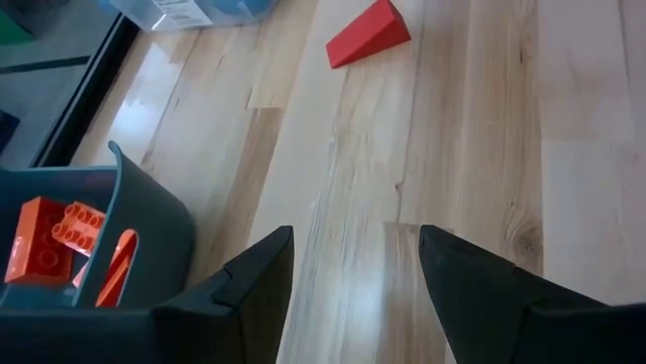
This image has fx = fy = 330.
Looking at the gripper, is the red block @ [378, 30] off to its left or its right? right
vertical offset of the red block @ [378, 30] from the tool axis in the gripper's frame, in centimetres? up: 8.1 centimetres
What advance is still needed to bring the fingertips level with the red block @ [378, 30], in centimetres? about 17.1 centimetres
